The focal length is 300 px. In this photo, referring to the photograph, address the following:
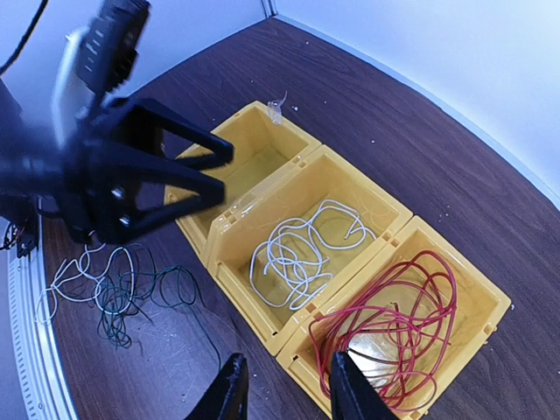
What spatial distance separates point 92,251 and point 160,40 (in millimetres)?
518

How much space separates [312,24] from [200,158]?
22.42 inches

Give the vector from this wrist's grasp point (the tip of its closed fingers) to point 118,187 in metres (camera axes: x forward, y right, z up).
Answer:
(0.057, -0.095, 0.066)

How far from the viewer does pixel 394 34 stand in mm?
424

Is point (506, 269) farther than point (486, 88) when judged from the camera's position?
No

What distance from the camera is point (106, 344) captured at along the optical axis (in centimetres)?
31.9

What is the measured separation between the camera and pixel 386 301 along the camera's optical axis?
28.6cm

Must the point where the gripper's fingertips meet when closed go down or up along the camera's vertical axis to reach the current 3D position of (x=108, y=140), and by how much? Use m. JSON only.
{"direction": "up", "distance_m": 0.092}

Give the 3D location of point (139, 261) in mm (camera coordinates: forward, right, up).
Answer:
(373, -200, -73)

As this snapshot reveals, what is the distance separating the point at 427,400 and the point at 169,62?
2.660 feet

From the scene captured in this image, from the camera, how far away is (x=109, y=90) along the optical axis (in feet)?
0.469

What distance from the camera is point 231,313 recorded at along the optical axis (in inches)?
12.43

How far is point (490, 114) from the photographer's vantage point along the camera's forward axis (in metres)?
0.353

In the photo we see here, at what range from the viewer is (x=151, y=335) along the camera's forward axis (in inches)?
12.51

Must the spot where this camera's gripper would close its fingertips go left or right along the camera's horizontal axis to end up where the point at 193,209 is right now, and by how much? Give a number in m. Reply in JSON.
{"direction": "left", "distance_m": 0.056}

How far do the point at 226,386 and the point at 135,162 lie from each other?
12.2cm

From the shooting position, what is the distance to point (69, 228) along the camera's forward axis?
156mm

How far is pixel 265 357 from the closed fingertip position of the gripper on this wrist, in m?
0.219

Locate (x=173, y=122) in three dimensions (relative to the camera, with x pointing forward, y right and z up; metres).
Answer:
(0.189, -0.076, 0.058)

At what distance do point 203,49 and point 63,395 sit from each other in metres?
0.758

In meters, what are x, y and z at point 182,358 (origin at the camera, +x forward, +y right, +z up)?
(0.298, -0.117, -0.172)

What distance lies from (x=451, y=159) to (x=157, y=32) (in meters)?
0.676

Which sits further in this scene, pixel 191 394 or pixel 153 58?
pixel 153 58

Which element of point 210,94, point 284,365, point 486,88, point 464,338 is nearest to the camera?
point 464,338

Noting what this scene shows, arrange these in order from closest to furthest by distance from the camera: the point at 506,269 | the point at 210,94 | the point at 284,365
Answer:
the point at 284,365 < the point at 506,269 < the point at 210,94

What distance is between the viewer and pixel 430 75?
16.49 inches

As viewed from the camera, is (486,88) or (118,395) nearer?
(118,395)
